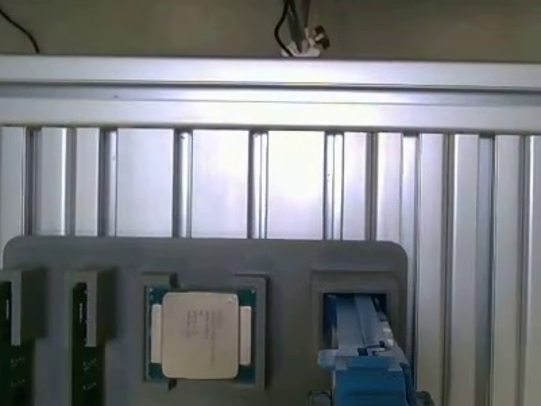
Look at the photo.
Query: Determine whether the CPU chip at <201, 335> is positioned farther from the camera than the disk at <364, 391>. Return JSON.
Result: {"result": true}
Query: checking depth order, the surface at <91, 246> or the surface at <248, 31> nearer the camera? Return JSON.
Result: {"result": "surface at <91, 246>"}
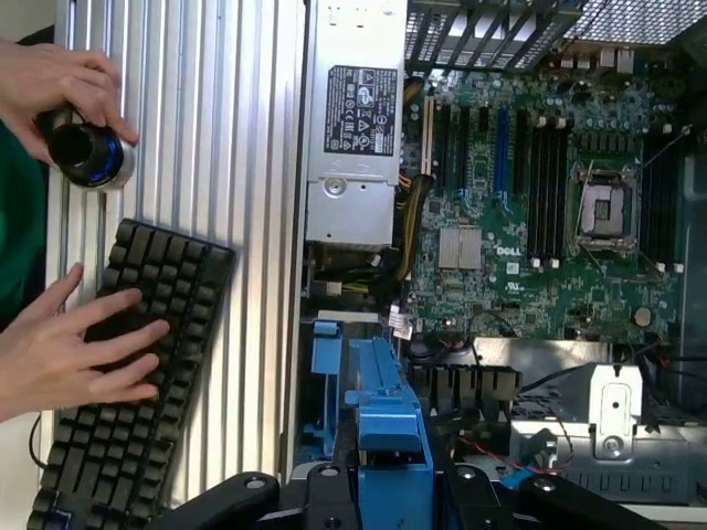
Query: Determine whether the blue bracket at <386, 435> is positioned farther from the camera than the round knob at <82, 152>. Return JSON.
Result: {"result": false}
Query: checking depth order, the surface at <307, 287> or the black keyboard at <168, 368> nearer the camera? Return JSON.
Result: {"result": "surface at <307, 287>"}
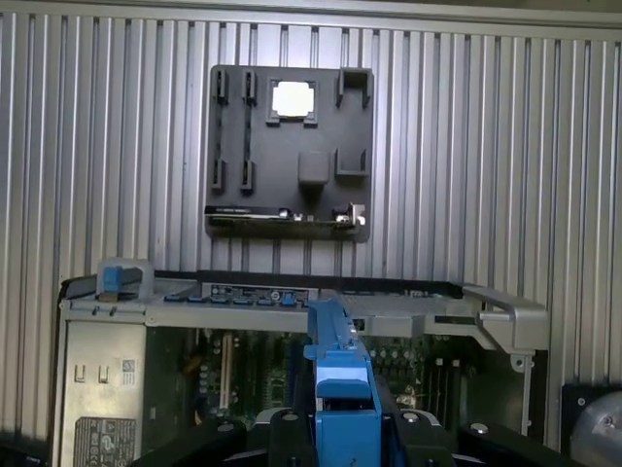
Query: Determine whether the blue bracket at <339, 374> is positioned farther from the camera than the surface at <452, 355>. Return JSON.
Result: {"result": false}
